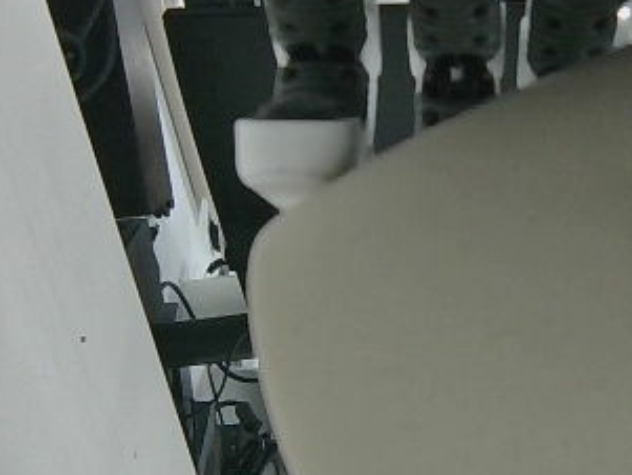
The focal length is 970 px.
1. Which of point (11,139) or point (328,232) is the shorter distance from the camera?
point (328,232)
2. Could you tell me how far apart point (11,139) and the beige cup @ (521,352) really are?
405mm
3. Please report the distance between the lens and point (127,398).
626mm
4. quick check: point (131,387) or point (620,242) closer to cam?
point (620,242)
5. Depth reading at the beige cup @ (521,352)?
110mm
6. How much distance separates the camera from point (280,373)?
126mm
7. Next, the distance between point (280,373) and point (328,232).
19mm
